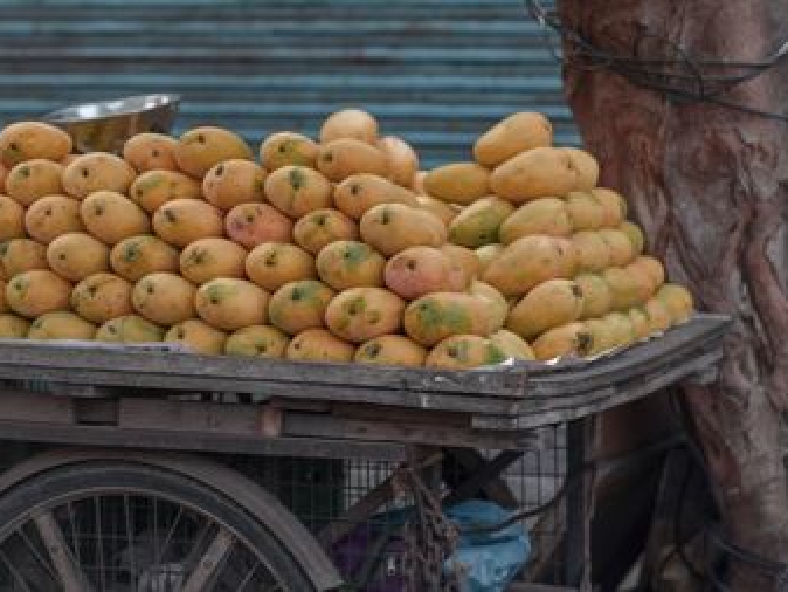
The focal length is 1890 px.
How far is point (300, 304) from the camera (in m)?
3.916
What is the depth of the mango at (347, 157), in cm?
415.6
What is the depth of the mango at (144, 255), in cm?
409.8
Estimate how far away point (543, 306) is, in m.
3.998
